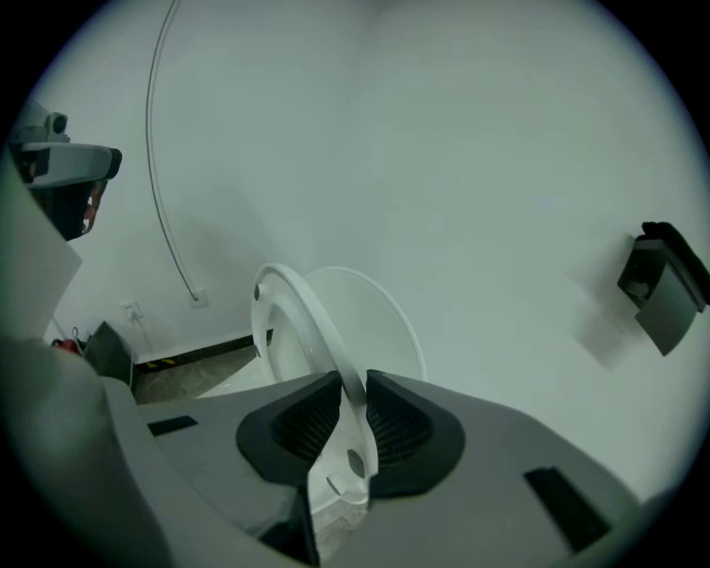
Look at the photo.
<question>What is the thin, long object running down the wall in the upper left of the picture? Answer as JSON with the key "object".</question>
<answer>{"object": "cable"}</answer>
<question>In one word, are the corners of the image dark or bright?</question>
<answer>Dark</answer>
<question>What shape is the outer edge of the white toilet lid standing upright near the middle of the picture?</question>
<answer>Rounded, like an oval</answer>
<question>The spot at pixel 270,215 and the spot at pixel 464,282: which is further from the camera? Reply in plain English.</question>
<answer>Between the spot at pixel 464,282 and the spot at pixel 270,215, the one that lies farther from the camera is the spot at pixel 270,215.</answer>
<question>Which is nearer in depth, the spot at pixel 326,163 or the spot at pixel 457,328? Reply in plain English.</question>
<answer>When the spot at pixel 326,163 and the spot at pixel 457,328 are compared by distance to the camera, the closer is the spot at pixel 457,328.</answer>
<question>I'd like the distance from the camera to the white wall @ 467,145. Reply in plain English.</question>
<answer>As far as I can tell, the white wall @ 467,145 is 29.0 cm from the camera.</answer>
